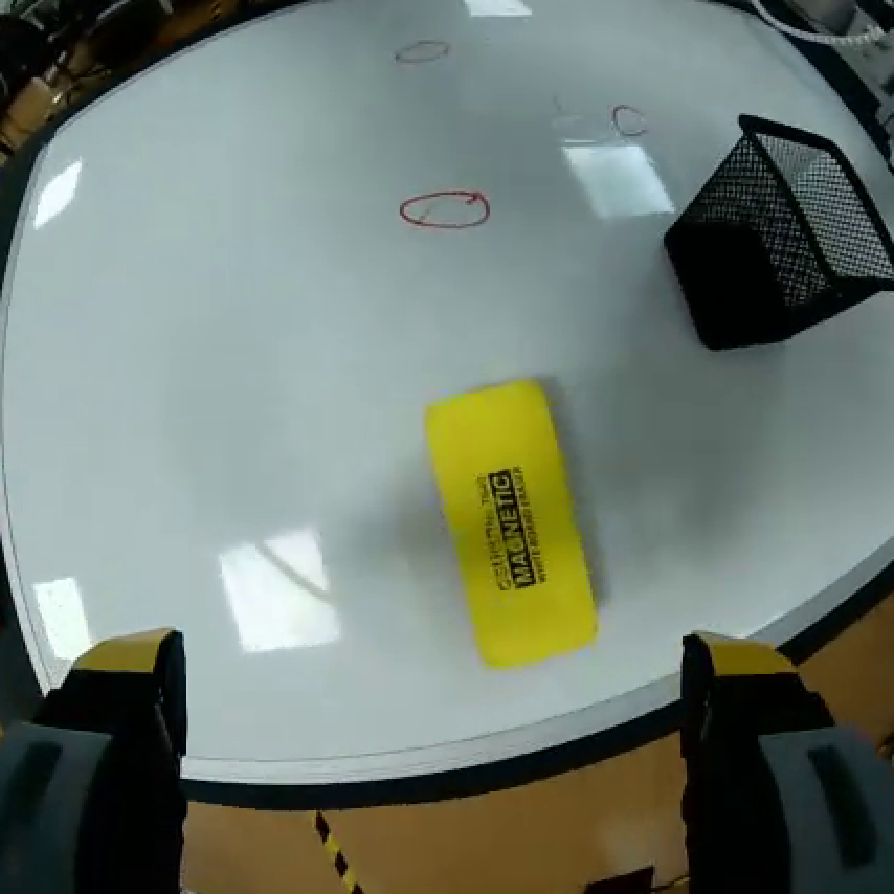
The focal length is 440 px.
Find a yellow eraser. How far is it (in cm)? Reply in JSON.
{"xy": [499, 472], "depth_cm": 16.5}
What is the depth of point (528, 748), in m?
0.178
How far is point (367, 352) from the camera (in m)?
0.199
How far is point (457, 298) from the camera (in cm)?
20.0
